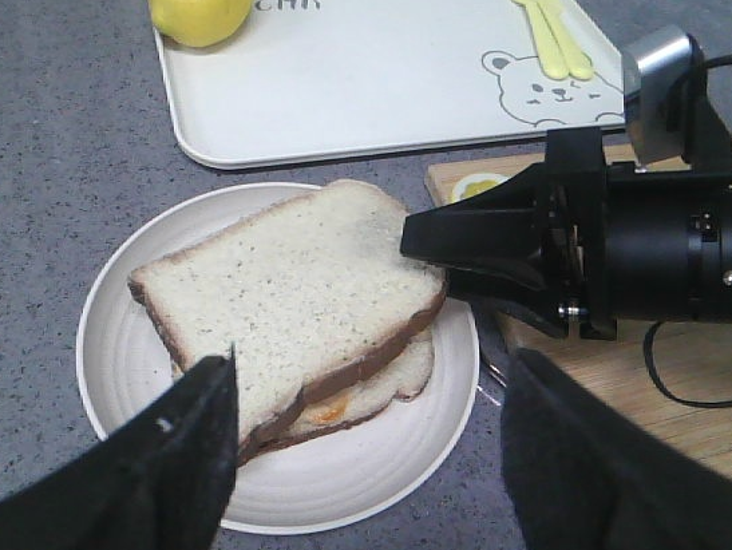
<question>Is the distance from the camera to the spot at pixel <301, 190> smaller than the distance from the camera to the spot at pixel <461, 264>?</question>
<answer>No.</answer>
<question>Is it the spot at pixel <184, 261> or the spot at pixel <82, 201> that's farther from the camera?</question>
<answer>The spot at pixel <82, 201>.</answer>
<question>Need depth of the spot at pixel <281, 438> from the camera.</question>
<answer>Approx. 30.7cm.</answer>
